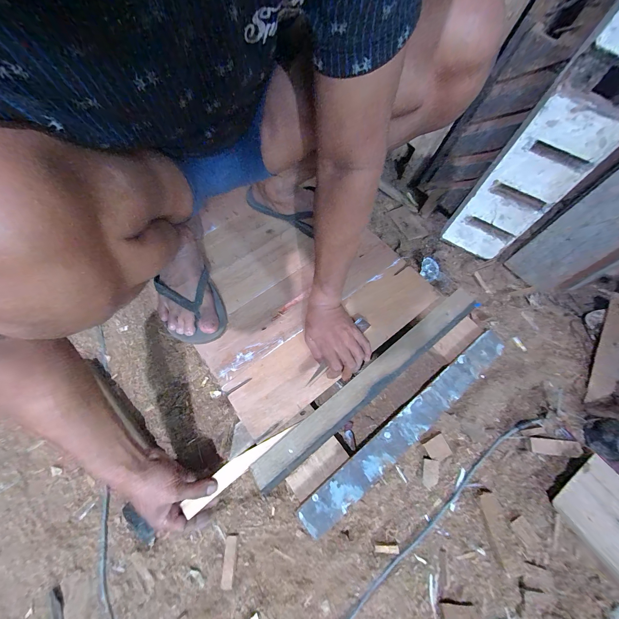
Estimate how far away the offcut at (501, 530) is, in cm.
42.0
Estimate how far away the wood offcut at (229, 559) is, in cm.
42.2
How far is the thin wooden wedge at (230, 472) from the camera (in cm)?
43.7
